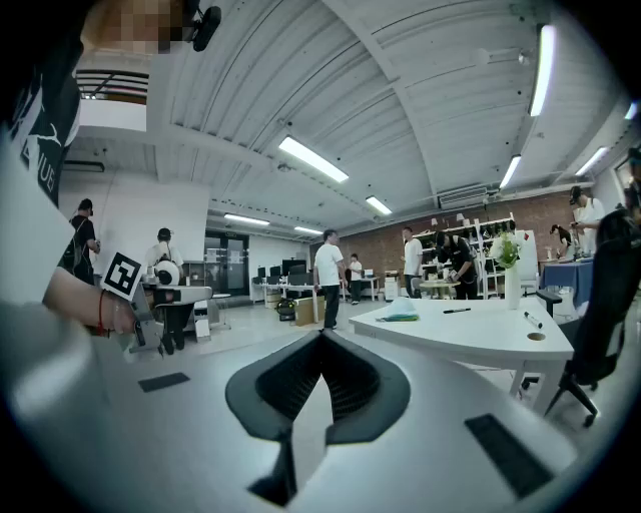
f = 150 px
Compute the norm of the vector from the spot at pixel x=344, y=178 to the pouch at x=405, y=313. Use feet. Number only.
7.5

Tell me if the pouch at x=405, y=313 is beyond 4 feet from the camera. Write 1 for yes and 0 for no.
0

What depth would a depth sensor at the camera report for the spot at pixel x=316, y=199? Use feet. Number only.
12.4

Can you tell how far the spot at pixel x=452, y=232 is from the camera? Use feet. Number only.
10.7

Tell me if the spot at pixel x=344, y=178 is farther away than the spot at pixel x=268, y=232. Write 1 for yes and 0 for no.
0

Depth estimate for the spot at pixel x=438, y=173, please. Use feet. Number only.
8.4

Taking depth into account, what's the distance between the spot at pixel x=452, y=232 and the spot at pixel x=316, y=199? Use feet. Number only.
12.1

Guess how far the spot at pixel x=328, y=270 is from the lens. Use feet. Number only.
7.5

